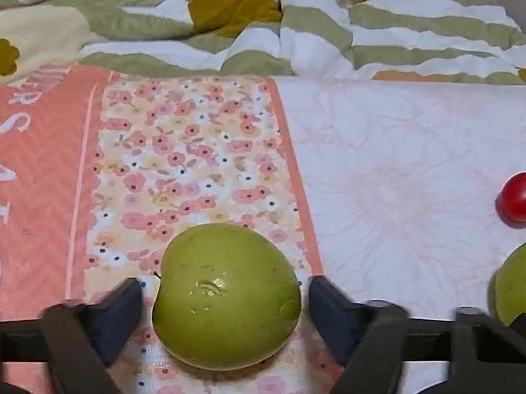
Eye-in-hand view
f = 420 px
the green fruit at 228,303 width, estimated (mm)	49
